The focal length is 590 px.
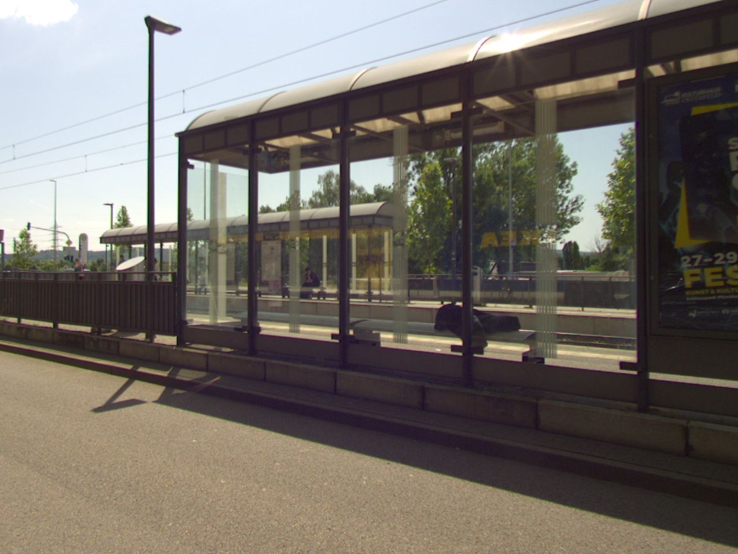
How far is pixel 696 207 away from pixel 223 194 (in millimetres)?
5283

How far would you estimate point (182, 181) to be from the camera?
7.66 m

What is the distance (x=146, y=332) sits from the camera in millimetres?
7942

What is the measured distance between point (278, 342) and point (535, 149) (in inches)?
184

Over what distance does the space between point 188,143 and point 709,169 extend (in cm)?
579

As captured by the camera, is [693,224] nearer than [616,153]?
Yes

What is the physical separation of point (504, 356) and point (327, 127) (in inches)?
130

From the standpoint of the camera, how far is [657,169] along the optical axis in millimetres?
4581

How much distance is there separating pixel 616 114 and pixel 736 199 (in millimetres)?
2344

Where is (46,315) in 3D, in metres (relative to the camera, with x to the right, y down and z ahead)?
(-5.62, 0.67, 9.70)

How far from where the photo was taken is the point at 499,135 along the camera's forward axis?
23.3ft

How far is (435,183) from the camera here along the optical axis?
131 ft

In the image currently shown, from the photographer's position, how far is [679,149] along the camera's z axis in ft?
14.8

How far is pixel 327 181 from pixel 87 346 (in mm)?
71889

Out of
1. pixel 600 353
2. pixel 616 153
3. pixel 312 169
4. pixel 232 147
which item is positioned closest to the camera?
pixel 232 147

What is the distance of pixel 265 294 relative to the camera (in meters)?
24.1

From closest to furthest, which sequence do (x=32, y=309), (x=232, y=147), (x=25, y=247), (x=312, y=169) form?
1. (x=232, y=147)
2. (x=312, y=169)
3. (x=32, y=309)
4. (x=25, y=247)

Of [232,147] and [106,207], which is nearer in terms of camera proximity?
[232,147]

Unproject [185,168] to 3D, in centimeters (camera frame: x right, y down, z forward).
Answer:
(-246, -141, 765)

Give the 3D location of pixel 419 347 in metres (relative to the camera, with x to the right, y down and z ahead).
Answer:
(0.64, 0.90, 7.98)

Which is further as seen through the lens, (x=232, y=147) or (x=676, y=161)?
(x=232, y=147)

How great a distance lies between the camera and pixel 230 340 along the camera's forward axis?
722 centimetres

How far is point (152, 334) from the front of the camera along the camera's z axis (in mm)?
7904
